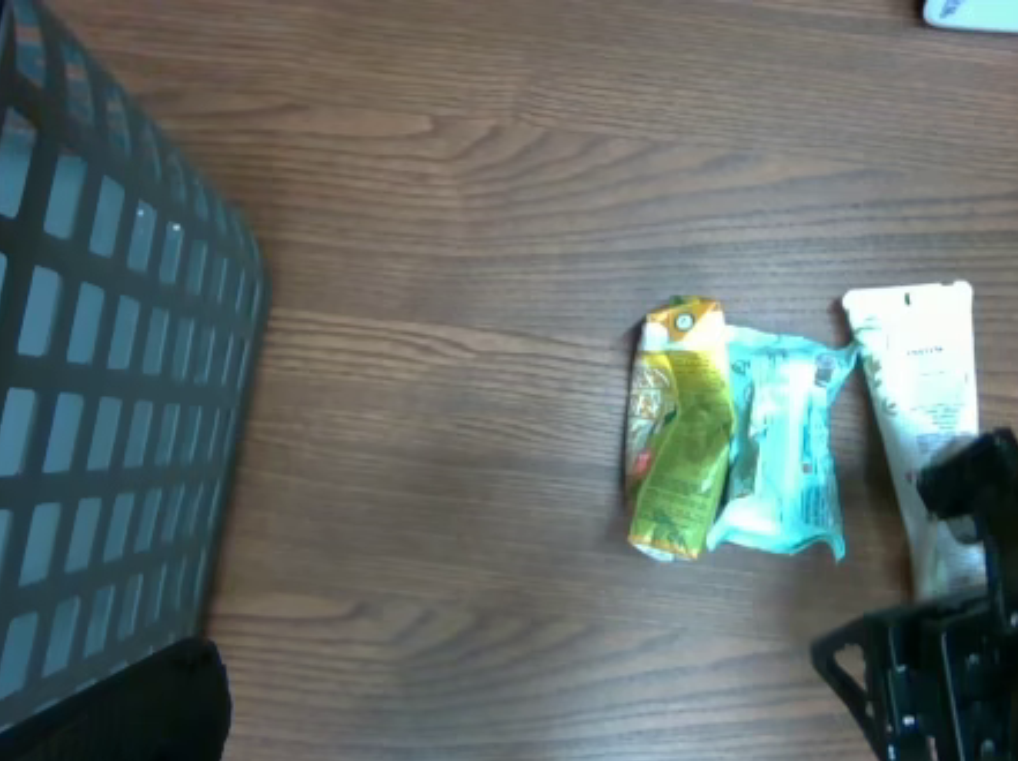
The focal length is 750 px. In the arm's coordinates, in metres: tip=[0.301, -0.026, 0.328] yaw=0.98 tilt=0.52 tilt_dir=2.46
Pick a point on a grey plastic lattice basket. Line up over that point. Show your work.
Grey plastic lattice basket: at (68, 289)
Where the gripper would land: (574, 512)
Error right in the picture ~ -0.159 m
Error up in the picture ~ 0.081 m
Picture right, in the arm's axes = (cos(yaw), sin(yaw)) = (cos(0.98), sin(0.98)) = (0.557, 0.830)
Picture up, in the arm's axes = (-sin(yaw), cos(yaw)) = (-0.830, 0.557)
Move = error right * picture right + error up * picture up = -0.159 * (0.557, 0.830) + 0.081 * (-0.830, 0.557) = (-0.156, -0.087) m
Target = tip + move = (0.301, -0.026) + (-0.156, -0.087) = (0.145, -0.113) m
Length of the move = sqrt((-0.156)**2 + (-0.087)**2) = 0.179 m
Lined up before moving (within 0.02 m)? 0.179 >= 0.02, so no
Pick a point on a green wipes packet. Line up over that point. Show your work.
Green wipes packet: at (786, 372)
Where the gripper would land: (574, 512)
Error right in the picture ~ 0.111 m
Error up in the picture ~ 0.078 m
Picture right, in the arm's axes = (cos(yaw), sin(yaw)) = (cos(0.98), sin(0.98)) = (0.557, 0.830)
Picture up, in the arm's axes = (-sin(yaw), cos(yaw)) = (-0.830, 0.557)
Move = error right * picture right + error up * picture up = 0.111 * (0.557, 0.830) + 0.078 * (-0.830, 0.557) = (-0.003, 0.136) m
Target = tip + move = (0.301, -0.026) + (-0.003, 0.136) = (0.298, 0.110) m
Length of the move = sqrt((-0.003)**2 + 0.136**2) = 0.136 m
Lined up before moving (within 0.02 m)? 0.136 >= 0.02, so no
